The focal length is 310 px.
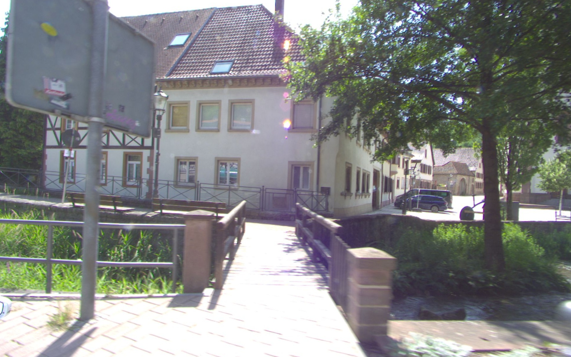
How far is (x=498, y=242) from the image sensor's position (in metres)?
9.91

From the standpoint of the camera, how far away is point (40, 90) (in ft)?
9.04

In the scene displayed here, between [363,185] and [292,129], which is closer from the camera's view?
[292,129]

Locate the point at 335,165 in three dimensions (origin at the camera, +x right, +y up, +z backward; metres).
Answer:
(2.35, 0.58, -14.45)

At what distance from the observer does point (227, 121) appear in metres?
15.7

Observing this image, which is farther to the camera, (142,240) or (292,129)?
(292,129)

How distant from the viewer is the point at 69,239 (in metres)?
8.46

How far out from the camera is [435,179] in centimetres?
7099

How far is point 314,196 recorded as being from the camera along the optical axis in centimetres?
1446

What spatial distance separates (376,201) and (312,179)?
1482cm

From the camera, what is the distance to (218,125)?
52.8ft

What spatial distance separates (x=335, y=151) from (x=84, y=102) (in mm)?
12103

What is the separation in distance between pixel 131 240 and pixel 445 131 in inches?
560

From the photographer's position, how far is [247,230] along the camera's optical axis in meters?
9.42

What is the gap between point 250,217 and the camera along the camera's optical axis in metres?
12.0

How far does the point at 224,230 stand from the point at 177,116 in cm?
1035

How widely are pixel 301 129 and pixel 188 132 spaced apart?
607 centimetres

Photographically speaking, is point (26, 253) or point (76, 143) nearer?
point (26, 253)

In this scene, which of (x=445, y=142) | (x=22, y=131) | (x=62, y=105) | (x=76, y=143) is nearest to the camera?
(x=62, y=105)

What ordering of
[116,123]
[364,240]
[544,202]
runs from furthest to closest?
[544,202] → [364,240] → [116,123]

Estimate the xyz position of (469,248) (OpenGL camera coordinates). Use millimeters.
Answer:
(7092, -2582, -11862)

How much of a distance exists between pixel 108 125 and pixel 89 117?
13.4 inches

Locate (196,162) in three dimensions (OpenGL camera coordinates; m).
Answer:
(-4.69, 0.78, -16.07)
